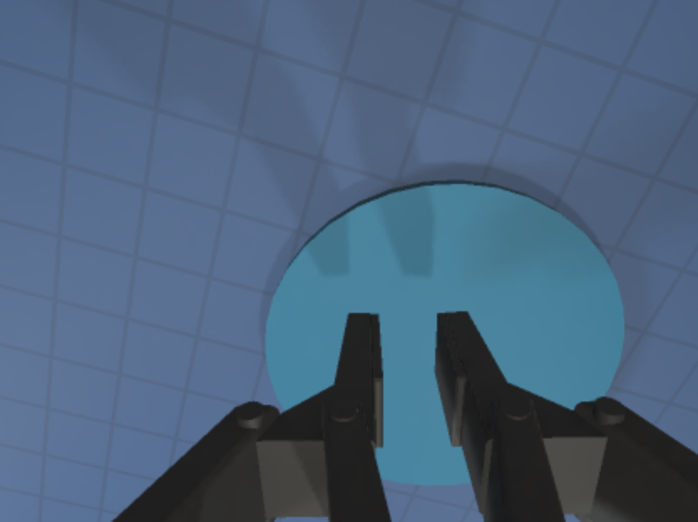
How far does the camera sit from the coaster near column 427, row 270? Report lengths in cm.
12.6cm
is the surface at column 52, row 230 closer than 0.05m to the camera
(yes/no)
no
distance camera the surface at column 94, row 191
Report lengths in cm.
12.4cm
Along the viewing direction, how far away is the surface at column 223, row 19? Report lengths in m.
0.107m
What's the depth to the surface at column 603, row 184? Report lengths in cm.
11.9cm
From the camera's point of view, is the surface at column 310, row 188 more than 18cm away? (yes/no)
no
